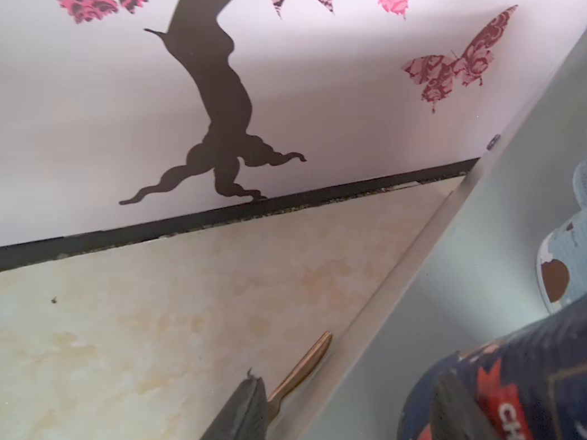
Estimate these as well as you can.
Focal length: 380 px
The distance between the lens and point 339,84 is 18.8 in.
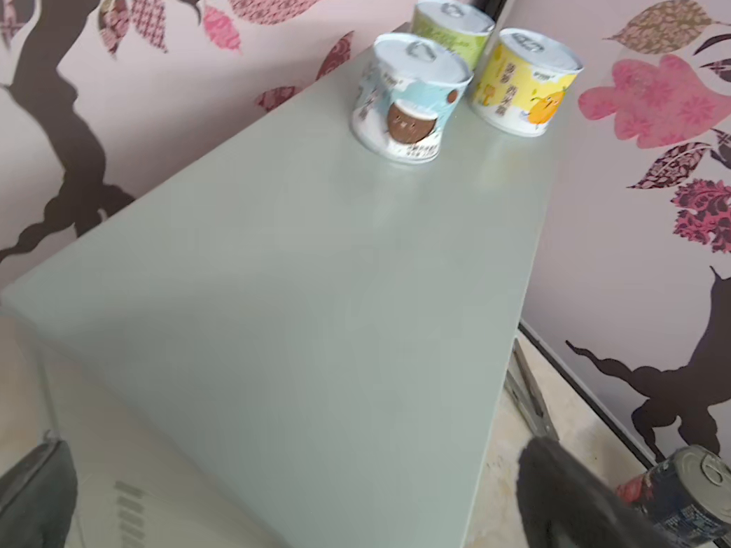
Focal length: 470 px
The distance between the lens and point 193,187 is 10.4 in.
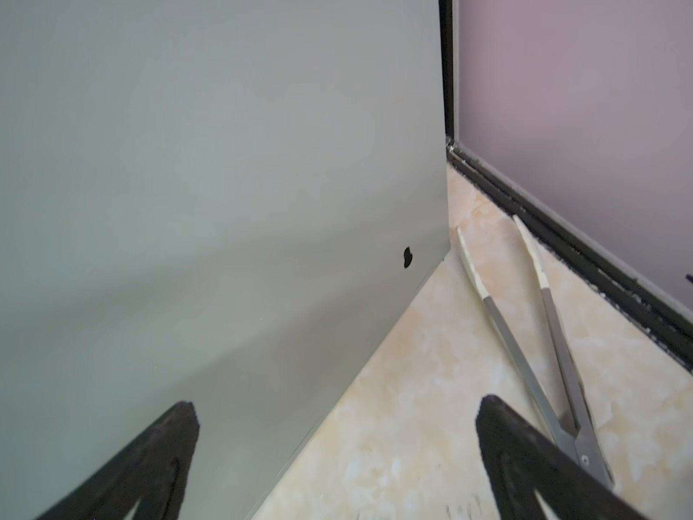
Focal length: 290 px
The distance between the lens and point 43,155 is 3.3 in.
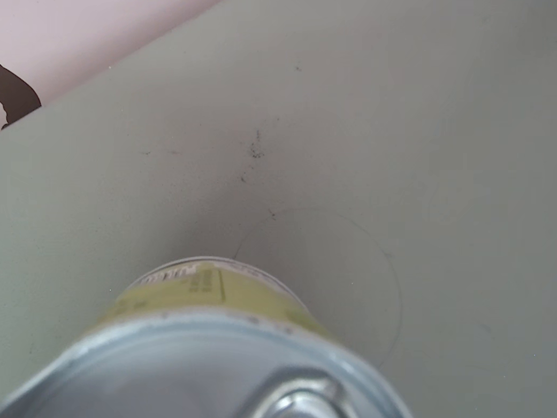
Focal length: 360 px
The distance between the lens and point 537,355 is 5.3 in.
